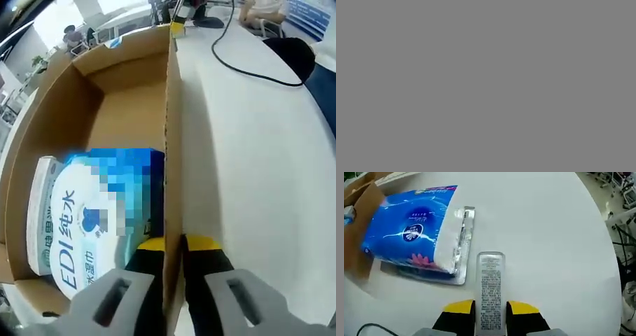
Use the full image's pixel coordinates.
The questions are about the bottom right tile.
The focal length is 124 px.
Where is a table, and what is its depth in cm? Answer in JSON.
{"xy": [542, 209], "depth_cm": 18.4}
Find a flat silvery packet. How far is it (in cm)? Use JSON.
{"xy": [464, 241], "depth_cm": 15.5}
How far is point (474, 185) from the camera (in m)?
0.216
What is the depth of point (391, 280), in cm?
14.2
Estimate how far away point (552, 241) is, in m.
0.158
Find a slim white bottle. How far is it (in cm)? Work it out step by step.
Pixel: (491, 288)
Edge pixels: (475, 294), (504, 294)
Size in pixels = 504 − 475 = 29 px
Actual size ≈ 2.6 cm
Depth = focal length × actual size ÷ size in pixels = 124 × 2.6 ÷ 29 = 11.1 cm
